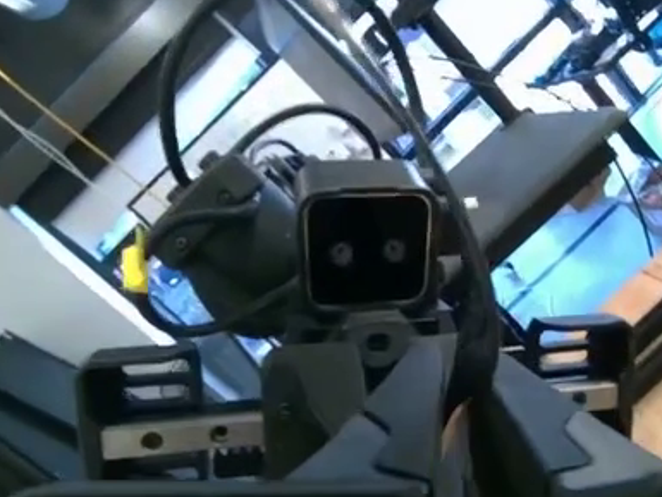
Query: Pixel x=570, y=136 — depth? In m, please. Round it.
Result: 0.8 m
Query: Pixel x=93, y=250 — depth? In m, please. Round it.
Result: 3.5 m
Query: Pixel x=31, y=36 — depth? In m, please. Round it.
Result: 3.3 m
